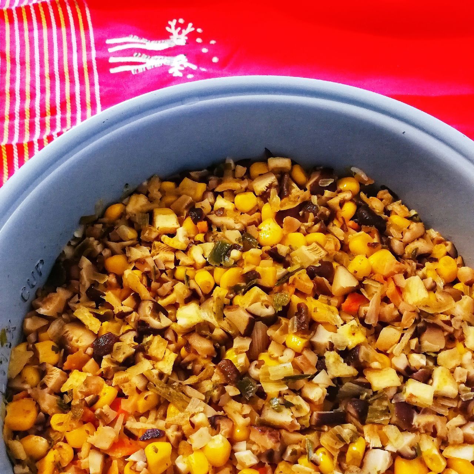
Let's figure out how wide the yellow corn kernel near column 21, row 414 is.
1.0 cm

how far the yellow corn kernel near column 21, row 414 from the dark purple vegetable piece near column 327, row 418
9.7 cm

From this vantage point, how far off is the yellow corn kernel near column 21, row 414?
22.5 cm

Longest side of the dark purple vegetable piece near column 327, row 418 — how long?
1.1 cm

